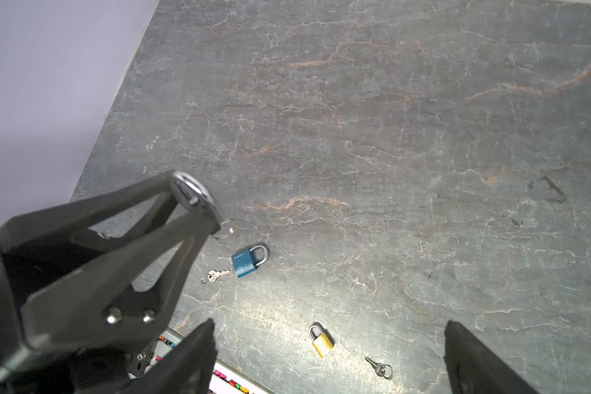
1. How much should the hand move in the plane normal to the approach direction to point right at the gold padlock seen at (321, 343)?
Slide 0.9 cm left and 26.8 cm down.
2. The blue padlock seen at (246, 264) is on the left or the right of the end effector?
Left, judging by the image.
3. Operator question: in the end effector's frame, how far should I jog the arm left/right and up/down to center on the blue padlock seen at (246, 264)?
You'd move 13.7 cm left and 19.5 cm down.
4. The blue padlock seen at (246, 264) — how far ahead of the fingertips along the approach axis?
Approx. 26.2 cm.
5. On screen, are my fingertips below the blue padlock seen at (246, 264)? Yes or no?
Yes.
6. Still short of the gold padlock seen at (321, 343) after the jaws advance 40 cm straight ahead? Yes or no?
No.
